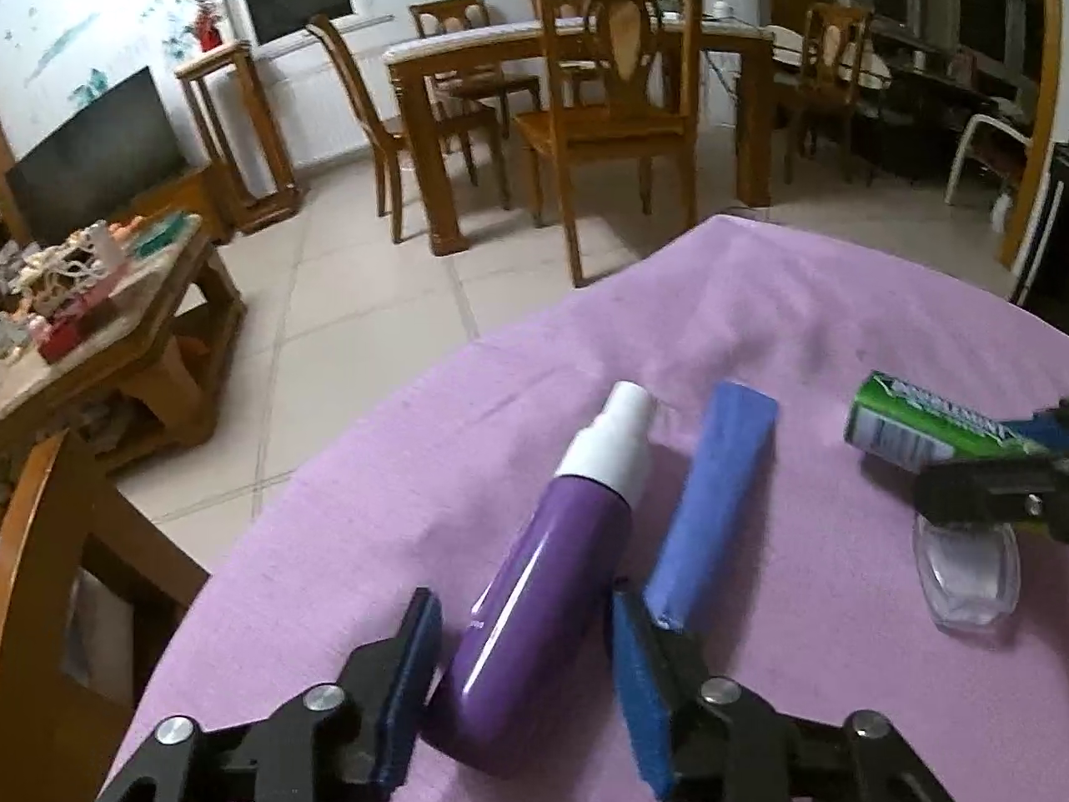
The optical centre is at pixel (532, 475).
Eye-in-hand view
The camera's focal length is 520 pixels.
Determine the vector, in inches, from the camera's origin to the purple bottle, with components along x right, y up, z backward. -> 0.0, -1.0, -3.6
